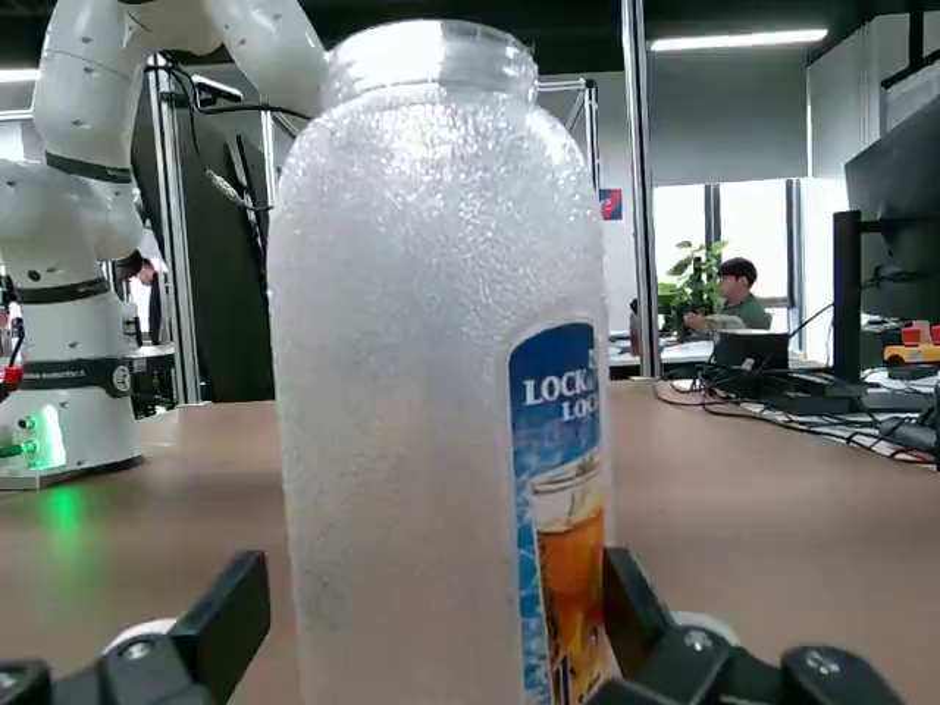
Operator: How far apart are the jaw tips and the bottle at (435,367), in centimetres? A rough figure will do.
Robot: 7
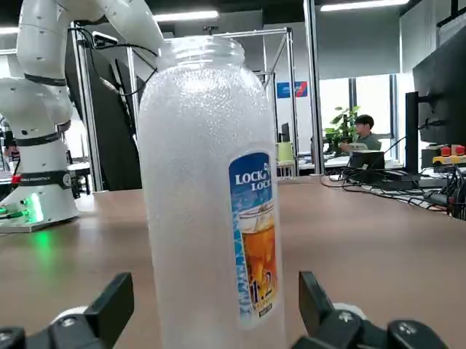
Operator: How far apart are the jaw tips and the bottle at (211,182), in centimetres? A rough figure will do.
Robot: 5
